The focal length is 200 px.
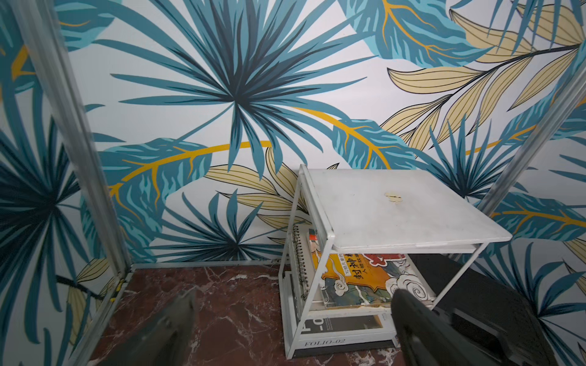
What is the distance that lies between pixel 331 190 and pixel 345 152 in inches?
8.20

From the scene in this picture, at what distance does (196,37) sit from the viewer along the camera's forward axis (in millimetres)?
381

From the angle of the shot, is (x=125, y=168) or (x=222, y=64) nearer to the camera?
(x=222, y=64)

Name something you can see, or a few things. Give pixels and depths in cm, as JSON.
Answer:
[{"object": "laptop lid", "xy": [390, 209], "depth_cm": 36.3}]

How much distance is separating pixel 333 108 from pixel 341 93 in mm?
35

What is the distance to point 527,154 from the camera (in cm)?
66.1

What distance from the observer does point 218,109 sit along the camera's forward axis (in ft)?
1.477

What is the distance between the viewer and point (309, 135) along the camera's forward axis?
52.3 cm

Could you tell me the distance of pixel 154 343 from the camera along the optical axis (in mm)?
69

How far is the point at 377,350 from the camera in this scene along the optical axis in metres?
0.520

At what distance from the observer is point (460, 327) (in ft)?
1.860

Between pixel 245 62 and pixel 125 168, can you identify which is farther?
pixel 125 168

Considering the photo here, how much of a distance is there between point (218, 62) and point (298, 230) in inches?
15.34

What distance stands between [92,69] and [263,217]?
0.472 meters

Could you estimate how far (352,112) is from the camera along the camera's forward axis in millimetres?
516

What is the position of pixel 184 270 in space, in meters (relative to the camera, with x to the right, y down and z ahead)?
(-0.315, 0.242, 0.598)

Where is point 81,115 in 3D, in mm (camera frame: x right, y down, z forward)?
(-409, -121, 397)

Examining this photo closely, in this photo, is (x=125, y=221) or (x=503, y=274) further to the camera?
(x=503, y=274)
